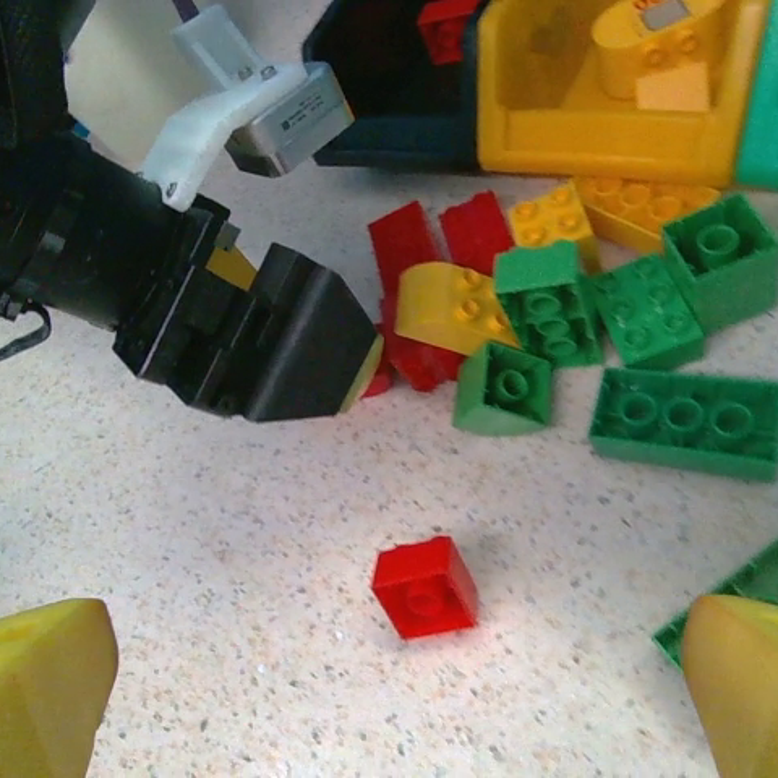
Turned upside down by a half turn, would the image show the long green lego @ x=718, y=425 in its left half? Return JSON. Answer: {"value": "yes"}
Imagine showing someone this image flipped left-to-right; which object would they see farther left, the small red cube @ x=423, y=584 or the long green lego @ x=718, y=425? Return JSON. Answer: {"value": "the long green lego"}
